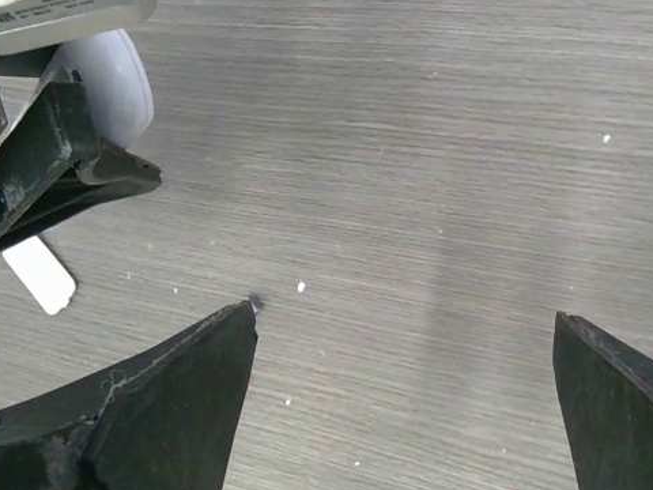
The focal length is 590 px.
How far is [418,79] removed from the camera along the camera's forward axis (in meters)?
0.31

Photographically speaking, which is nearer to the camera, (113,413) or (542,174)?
(113,413)

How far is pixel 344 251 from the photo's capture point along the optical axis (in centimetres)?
31.5

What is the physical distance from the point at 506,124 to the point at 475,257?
0.07 metres

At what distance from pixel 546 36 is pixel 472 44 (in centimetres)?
3.7

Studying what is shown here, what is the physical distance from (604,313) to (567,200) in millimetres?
56

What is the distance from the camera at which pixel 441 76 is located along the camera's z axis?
0.989 feet

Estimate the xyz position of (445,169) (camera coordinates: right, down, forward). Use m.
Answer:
(0.061, -0.039, 0.296)

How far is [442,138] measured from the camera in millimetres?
298

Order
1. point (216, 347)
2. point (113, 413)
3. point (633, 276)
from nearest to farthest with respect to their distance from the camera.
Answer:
point (113, 413) → point (216, 347) → point (633, 276)

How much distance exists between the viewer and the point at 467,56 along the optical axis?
296 mm

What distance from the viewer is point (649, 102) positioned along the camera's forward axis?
0.845 ft

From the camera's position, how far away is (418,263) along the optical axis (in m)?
0.30

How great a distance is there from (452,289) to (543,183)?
0.226 feet

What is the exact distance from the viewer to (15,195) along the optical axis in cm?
19.8

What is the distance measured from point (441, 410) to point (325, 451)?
0.07 meters

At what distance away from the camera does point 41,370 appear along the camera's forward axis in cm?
39.4

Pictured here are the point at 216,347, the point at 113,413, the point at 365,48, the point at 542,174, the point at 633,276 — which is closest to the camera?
the point at 113,413

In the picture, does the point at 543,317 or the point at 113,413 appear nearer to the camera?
the point at 113,413

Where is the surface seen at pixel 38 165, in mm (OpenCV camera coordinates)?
(-82, -23, 183)

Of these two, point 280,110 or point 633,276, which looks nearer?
point 633,276

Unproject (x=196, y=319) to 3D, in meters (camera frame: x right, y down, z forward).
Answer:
(-0.073, 0.043, 0.350)

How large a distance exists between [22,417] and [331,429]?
0.789 feet
